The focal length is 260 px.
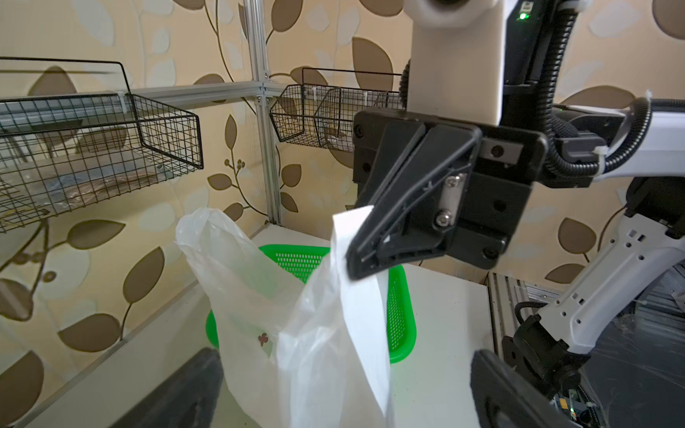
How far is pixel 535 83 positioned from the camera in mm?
165

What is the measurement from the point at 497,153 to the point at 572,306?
0.384 meters

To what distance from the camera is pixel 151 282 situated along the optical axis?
57.8 centimetres

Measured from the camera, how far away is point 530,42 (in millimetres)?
156

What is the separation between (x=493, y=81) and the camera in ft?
0.415

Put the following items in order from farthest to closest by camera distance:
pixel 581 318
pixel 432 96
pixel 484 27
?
1. pixel 581 318
2. pixel 432 96
3. pixel 484 27

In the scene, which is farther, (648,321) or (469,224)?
(648,321)

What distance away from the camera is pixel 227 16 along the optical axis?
2.049 feet

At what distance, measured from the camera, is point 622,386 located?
471 mm

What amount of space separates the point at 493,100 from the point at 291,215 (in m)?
0.866

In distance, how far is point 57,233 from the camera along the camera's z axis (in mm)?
421

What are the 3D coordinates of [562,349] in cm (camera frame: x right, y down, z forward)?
(32.9, 18.9, 37.7)

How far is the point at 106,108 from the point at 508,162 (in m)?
0.569

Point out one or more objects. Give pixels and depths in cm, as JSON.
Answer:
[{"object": "white handle strip", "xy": [357, 305], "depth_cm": 10.8}]

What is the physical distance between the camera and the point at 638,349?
0.536 meters

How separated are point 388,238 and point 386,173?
29mm

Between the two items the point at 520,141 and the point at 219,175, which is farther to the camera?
the point at 219,175

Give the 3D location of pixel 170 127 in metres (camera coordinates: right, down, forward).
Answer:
(-0.328, -0.153, 0.498)
